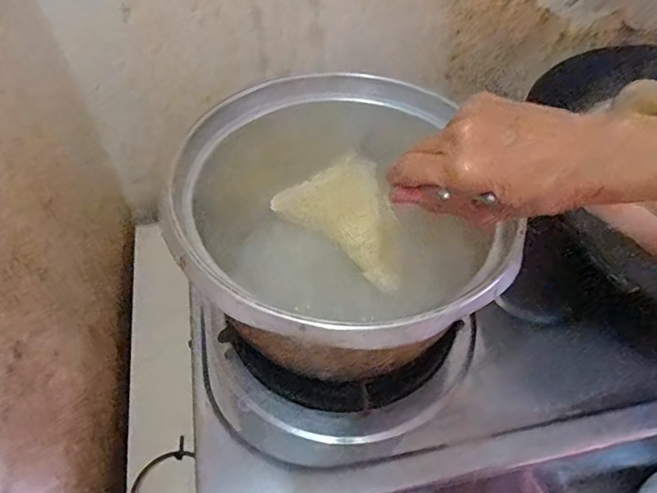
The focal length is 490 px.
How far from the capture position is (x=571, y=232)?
1.511 ft

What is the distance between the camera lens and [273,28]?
0.53m

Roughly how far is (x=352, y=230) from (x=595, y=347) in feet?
0.83

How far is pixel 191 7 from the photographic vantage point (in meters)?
0.50

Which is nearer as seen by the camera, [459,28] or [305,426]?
[305,426]

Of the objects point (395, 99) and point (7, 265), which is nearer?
point (7, 265)

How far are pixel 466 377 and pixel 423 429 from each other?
0.07m

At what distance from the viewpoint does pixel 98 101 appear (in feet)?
1.85

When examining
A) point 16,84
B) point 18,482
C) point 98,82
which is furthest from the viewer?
point 98,82

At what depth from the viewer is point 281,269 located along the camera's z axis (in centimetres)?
46.5

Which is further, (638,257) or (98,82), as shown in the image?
(98,82)

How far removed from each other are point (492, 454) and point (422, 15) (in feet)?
1.53

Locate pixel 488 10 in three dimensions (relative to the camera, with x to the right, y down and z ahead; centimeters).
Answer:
(18.8, -27.7, 56.6)

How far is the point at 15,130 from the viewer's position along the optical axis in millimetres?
389

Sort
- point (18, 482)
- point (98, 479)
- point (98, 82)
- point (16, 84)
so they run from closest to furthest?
point (18, 482) < point (16, 84) < point (98, 479) < point (98, 82)

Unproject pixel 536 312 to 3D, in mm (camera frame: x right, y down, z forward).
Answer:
(203, 64, 470)

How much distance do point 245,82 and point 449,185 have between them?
1.262 ft

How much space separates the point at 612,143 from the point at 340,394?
0.943ft

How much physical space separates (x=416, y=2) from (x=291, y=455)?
18.95 inches

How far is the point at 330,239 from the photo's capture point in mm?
474

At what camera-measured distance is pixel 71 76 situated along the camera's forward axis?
52.9 centimetres

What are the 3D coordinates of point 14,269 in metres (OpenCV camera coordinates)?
(-0.228, 0.016, 0.364)

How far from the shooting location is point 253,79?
0.58 metres
